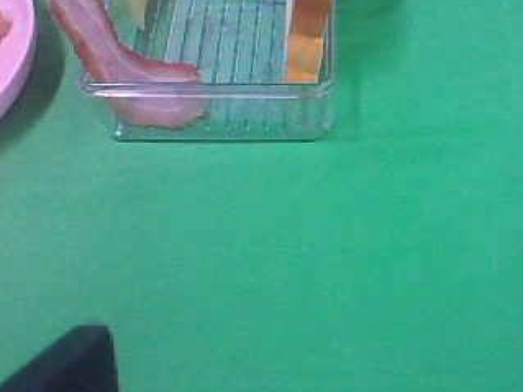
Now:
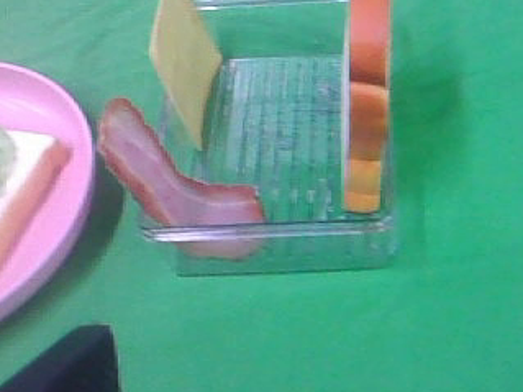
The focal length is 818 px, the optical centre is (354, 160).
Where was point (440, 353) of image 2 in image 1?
[366, 216]
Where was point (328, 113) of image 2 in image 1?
[273, 5]
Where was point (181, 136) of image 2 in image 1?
[125, 12]
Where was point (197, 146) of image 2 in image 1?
[140, 26]
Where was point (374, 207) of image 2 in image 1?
[313, 81]
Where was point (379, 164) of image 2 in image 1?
[321, 41]
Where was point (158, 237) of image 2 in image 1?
[97, 91]
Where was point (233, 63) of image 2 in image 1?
out of view
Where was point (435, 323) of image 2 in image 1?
[363, 191]
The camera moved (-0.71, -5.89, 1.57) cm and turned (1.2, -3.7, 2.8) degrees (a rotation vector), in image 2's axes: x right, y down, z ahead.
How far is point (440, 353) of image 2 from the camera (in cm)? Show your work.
Match in image 1: (366, 216)
Lens distortion: small
With the camera's turn undone = (366, 216) rotated by (-1.2, 3.7, -2.8) degrees = (422, 231)
Parallax in y = 231 - 353 = -122 px
Pixels from centre = 231 - 160 = 71 px
Depth = (focal length × move down - pixels from centre × move ahead) / parallax = (818 × (-5.89) - 71 × 1.57) / (-122) = (-4818.02 - 111.47) / (-122) = -4929.49 / (-122) = 40.4 cm
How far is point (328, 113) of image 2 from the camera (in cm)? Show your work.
Match in image 1: (273, 5)
Lens distortion: small
With the camera's turn undone = (273, 5) rotated by (-1.2, 3.7, -2.8) degrees = (319, 26)
Parallax in y = 26 - 113 = -87 px
Pixels from centre = 26 - 160 = -134 px
Depth = (focal length × move down - pixels from centre × move ahead) / parallax = (818 × (-5.89) - (-134) × 1.57) / (-87) = (-4818.02 - (-210.38)) / (-87) = -4607.64 / (-87) = 53.0 cm
